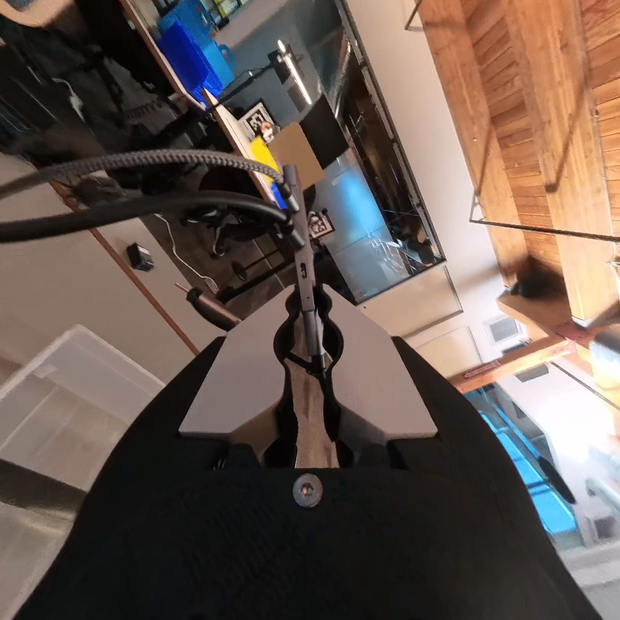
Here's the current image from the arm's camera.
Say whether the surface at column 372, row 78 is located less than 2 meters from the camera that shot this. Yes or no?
No.
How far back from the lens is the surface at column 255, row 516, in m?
0.047 meters.
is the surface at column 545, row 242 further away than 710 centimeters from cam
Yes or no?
No.
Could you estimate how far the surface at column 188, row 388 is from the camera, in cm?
7.6 centimeters.
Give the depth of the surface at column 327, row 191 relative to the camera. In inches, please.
147.7 inches.
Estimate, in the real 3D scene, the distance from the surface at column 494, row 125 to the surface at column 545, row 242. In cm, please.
160.4 centimeters.
